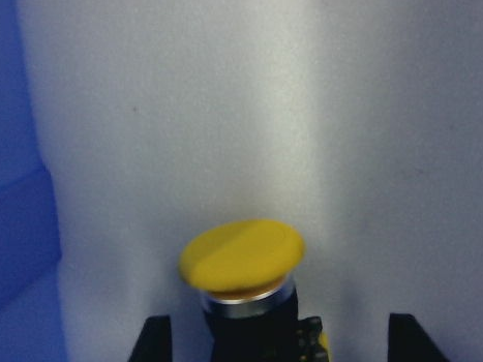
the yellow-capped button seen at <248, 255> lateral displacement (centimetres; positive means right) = -1
